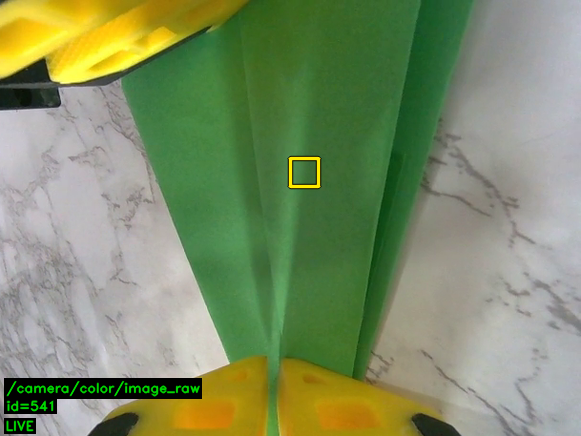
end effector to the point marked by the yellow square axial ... 0.9 cm.
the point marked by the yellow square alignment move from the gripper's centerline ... Right 0.6 cm and up 5.0 cm.
